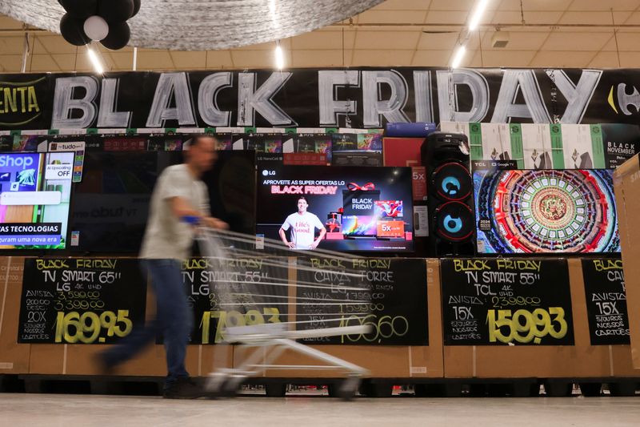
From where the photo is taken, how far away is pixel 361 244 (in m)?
4.21

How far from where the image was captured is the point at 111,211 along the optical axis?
13.9ft

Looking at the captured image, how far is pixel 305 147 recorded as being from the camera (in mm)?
5023

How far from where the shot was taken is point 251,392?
13.7 ft

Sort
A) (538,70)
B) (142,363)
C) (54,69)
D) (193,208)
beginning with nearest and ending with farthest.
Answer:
(193,208)
(142,363)
(538,70)
(54,69)

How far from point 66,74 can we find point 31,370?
10.1ft

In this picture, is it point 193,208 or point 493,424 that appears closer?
point 493,424

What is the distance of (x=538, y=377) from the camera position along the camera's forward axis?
3.44m

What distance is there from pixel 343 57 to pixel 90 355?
574cm

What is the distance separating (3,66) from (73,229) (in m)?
5.77

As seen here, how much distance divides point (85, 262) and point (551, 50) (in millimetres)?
7037

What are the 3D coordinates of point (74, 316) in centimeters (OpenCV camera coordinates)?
(-162, 68, 359)

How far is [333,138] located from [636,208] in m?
2.97

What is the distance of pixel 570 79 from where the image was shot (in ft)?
17.4

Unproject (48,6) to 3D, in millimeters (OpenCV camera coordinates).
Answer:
(-2098, -1601, 4203)

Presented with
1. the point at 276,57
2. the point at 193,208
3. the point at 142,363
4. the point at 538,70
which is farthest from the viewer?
the point at 276,57

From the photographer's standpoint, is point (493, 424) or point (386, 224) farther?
point (386, 224)

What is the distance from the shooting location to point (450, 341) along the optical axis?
11.4 ft

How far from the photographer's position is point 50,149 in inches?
201

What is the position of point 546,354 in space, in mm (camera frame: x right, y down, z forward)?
(1445, 897, 3467)

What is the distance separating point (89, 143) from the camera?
16.6ft

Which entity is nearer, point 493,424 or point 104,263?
point 493,424

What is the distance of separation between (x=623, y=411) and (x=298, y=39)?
6.36 meters
